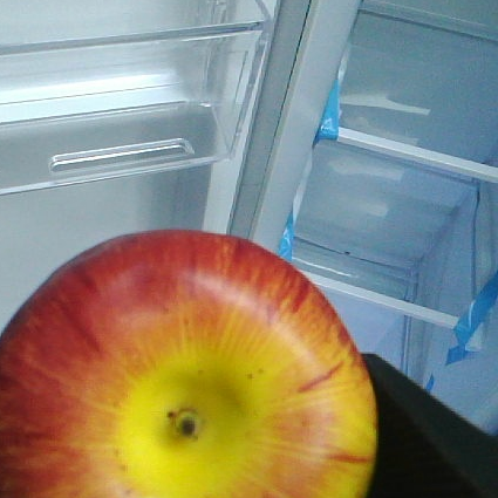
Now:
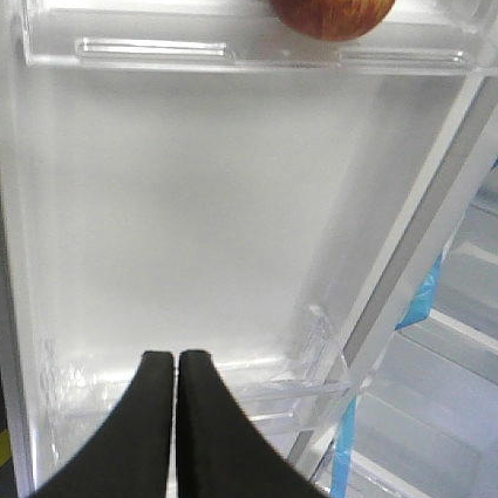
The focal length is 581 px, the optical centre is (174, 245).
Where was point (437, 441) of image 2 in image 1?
hidden
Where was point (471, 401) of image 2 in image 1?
[352, 319]
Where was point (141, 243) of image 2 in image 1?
out of view
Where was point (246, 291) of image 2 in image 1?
hidden
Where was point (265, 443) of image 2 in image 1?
on the gripper
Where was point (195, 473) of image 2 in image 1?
on the gripper
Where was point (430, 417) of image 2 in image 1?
hidden
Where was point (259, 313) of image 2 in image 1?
hidden
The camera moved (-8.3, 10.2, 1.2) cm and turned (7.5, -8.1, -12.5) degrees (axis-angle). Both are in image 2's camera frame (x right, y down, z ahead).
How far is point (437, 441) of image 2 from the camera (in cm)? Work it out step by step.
In image 1: hidden, so can't triangulate
Depth: about 112.0 cm
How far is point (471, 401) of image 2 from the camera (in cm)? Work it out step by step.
In image 1: (352, 319)
Lens distortion: small
Corrected for the turn = (352, 319) rotated by (-7.5, 8.1, 12.5) degrees = (422, 454)
Shift in y = 454 - 401 = 53 px
Pixels from centre = 454 - 245 = 209 px
Depth = (focal length * move down - pixels from centre * move ahead) / shift = (581 * 10.2 - 209 * 1.2) / 53 = (5926.2 - 250.8) / 53 = 5675.4 / 53 = 107.1 cm
